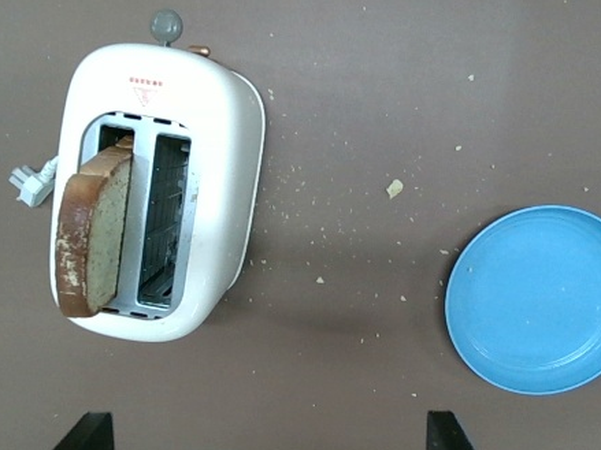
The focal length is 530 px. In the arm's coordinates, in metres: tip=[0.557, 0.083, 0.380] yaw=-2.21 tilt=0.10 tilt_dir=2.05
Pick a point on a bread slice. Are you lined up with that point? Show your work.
Bread slice: at (93, 231)
Spot straight below the gripper: (312, 214)
Gap right in the picture ≈ -0.126 m
Gap up in the picture ≈ 0.029 m (measured parallel to the ground, though from here the point appears below the landing spot)
Picture right, in the arm's axes = (cos(yaw), sin(yaw)) = (cos(-2.21), sin(-2.21)) = (-0.597, -0.803)
Picture up, in the arm's axes = (-sin(yaw), cos(yaw)) = (0.803, -0.597)
Move = gap right × picture right + gap up × picture up = -0.126 × (-0.597, -0.803) + 0.029 × (0.803, -0.597) = (0.099, 0.084) m
New position = tip + move = (0.557, 0.083) + (0.099, 0.084) = (0.656, 0.167) m
Distance to move = √(0.099² + 0.084²) = 0.130 m
Lined up (within 0.02 m)? 0.130 ≥ 0.02, so no
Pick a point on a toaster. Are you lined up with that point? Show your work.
Toaster: at (158, 209)
Spot straight below the gripper: (312, 214)
Gap right in the picture ≈ -0.117 m
Gap up in the picture ≈ 0.028 m
Picture right, in the arm's axes = (cos(yaw), sin(yaw)) = (cos(-2.21), sin(-2.21)) = (-0.597, -0.803)
Picture up, in the arm's axes = (-sin(yaw), cos(yaw)) = (0.803, -0.597)
Move = gap right × picture right + gap up × picture up = -0.117 × (-0.597, -0.803) + 0.028 × (0.803, -0.597) = (0.092, 0.077) m
New position = tip + move = (0.557, 0.083) + (0.092, 0.077) = (0.649, 0.160) m
Distance to move = √(0.092² + 0.077²) = 0.120 m
Lined up (within 0.02 m)? 0.120 ≥ 0.02, so no
